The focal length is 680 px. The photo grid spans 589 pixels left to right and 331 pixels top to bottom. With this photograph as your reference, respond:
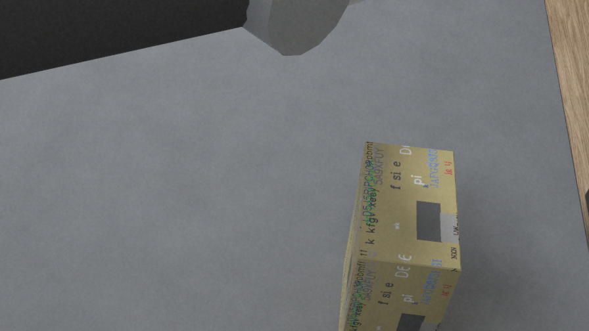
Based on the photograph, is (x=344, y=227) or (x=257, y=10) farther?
(x=344, y=227)

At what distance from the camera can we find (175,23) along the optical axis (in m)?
0.370

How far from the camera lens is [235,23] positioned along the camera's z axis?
1.320 ft

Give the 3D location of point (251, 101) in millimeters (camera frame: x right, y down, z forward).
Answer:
(-47, -71, 744)

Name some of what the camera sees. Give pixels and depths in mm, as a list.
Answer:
- box [401, 241]: 427 mm

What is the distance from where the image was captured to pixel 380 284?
43.5 centimetres

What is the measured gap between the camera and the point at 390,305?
452mm

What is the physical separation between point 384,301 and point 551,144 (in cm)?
36.4

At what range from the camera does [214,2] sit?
0.378 m

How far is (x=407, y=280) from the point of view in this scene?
429 mm

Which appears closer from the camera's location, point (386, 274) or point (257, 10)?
point (257, 10)

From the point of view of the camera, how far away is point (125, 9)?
34.7 centimetres

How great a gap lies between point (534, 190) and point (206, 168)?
0.328 metres

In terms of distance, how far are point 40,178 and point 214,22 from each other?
346mm

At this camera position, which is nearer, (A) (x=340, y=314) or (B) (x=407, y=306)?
(B) (x=407, y=306)

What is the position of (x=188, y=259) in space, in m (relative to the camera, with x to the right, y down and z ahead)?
(-0.094, 0.083, 0.598)

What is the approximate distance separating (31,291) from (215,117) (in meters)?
0.261

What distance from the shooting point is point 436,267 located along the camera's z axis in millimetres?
416
